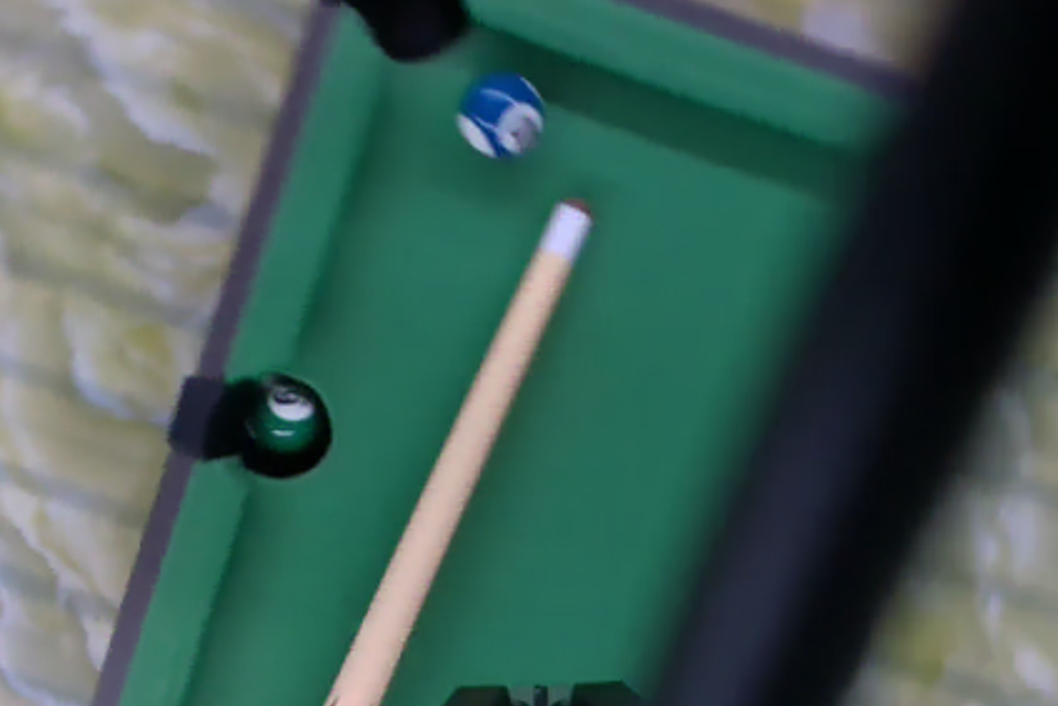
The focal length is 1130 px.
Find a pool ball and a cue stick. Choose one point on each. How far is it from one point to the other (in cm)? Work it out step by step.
Pool ball: at (503, 111), depth: about 34.5 cm
Cue stick: at (453, 476), depth: about 36.1 cm
Difference across the image: about 11.4 cm
Depth difference = 36.1 - 34.5 = 1.6 cm
Straight-line distance = sqrt(difference across the image^2 + depth difference^2) = sqrt(11.4^2 + 1.6^2) = 11.5 cm
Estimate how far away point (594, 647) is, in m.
0.384
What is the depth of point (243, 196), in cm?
42.9
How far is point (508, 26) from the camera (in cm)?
35.3
